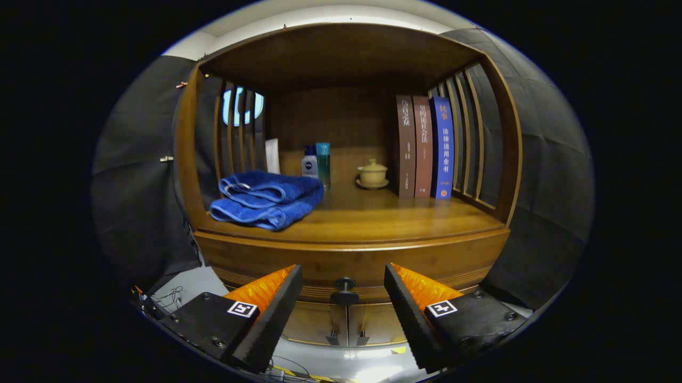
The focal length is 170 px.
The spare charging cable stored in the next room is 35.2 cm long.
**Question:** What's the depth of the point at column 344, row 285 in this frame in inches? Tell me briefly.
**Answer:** 7.9 inches from the camera.

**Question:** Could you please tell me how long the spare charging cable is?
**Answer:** The spare charging cable is 35.2 cm long.

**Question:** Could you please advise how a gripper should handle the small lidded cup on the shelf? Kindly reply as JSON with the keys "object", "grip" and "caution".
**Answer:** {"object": "small lidded cup", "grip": "hold gently around the body and keep it upright", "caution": "the lid may be loose, so avoid tilting or squeezing hard"}

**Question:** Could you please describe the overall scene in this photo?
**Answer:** A wide, round fisheye view shows a wooden cabinet with an open shelf and slatted sides, standing in front of dark draped material. Several household items are arranged on the shelf. The two jaws of a gripper, with orange parts and square markers, reach in from the bottom of the view.

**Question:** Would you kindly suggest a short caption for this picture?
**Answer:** Gripper facing a wooden shelf

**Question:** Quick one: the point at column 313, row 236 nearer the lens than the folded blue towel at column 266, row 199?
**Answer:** yep

